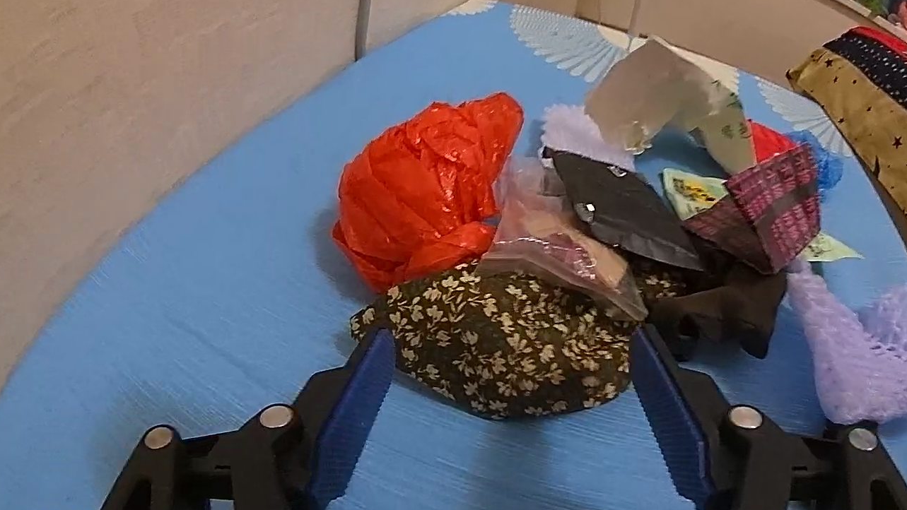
[INFO] width across the crumpled orange-red plastic bag @ <420, 191> (inches): 3
[INFO] depth order the black pouch @ <619, 204> vs the crumpled orange-red plastic bag @ <420, 191> - farther: black pouch
[INFO] nearer of the blue-covered table @ <160, 324> and the pink-patterned wrapper @ <775, 211>: blue-covered table
